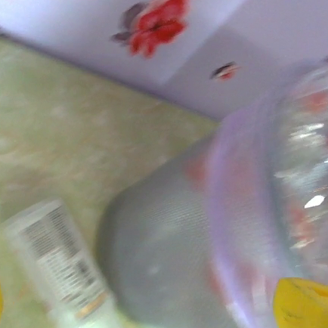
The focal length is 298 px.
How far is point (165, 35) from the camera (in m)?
0.43
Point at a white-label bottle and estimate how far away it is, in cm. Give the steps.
Position in the image: (69, 279)
Edges: (45, 301), (100, 273)
Apparent size = √((100 - 45)² + (301 - 273)²) = 62 px
Actual size ≈ 6.1 cm
Distance from the camera = focal length × actual size / apparent size = 298 × 6.1 / 62 = 29.3 cm
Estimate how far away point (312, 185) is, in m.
0.32
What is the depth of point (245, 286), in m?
0.18
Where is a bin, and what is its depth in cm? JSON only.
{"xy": [164, 256], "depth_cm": 27.0}
